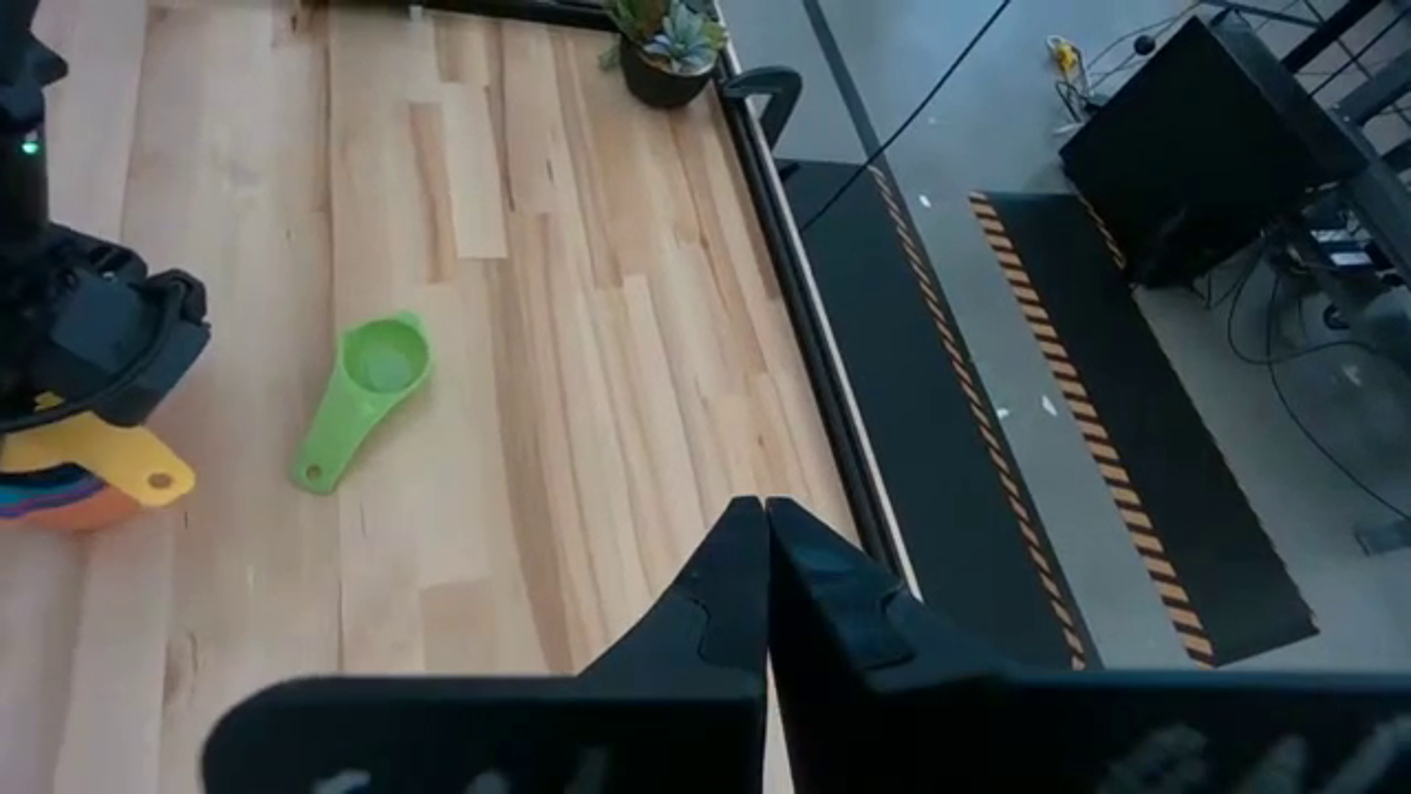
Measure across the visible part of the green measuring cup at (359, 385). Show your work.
Physical size ≈ 12.9 cm
Edge pixels: (293, 464), (417, 317)
Size in the image = √((417 − 293)² + (464 − 317)²) = 192 px
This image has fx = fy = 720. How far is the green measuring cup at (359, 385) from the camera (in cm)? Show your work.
Distance from the camera = focal length × physical size / size in the image = 720 × 12.9 / 192 = 48.4 cm
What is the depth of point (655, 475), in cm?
56.5
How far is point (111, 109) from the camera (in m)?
0.56
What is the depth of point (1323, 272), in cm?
219.8
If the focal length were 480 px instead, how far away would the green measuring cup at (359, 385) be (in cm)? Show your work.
Distance from the camera = focal length × physical size / size in the image = 480 × 12.9 / 192 = 32.2 cm
